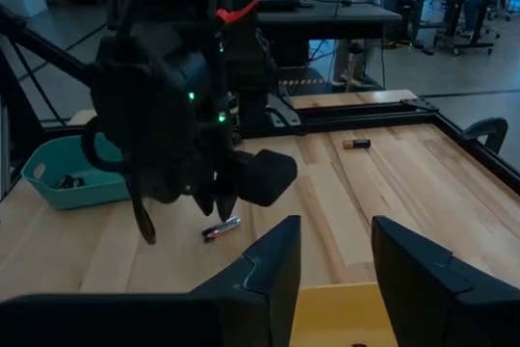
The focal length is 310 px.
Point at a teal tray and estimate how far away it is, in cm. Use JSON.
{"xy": [58, 159], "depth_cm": 43.9}
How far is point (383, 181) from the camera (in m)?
0.48
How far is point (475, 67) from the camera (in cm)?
373.4
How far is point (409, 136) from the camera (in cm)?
59.6
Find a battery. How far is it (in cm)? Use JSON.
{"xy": [362, 143], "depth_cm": 55.3}
